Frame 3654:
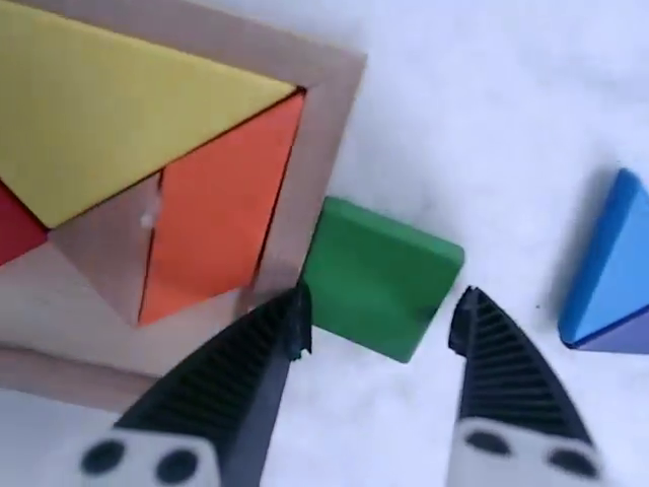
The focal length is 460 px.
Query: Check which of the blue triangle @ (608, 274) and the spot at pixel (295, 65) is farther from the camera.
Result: blue triangle @ (608, 274)
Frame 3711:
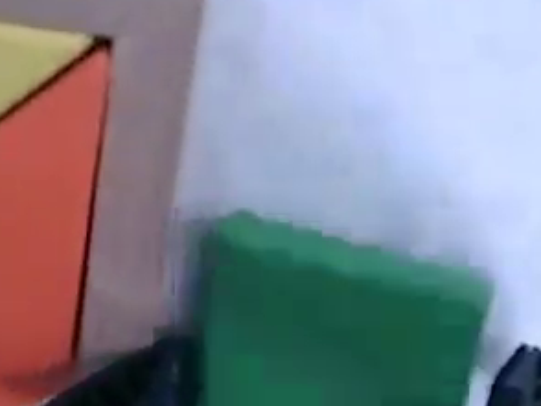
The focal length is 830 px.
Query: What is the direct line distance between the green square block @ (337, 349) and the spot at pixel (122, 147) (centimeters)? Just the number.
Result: 4
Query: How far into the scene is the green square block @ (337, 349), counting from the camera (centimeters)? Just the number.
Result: 12
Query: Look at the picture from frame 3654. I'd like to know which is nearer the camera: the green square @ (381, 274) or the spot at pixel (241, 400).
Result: spot at pixel (241, 400)
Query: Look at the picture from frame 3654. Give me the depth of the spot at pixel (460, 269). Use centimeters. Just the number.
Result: 12
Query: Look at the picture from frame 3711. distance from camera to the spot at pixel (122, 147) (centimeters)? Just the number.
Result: 12
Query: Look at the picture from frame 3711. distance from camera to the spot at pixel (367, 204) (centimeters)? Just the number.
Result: 13
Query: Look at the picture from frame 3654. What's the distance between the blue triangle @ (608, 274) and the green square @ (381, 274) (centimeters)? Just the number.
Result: 6
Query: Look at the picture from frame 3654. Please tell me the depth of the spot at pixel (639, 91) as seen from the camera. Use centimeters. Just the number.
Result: 11
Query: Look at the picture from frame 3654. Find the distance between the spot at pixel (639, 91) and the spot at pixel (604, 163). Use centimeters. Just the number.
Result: 2
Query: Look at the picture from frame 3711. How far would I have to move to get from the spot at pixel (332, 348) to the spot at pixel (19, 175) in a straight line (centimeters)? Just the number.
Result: 5
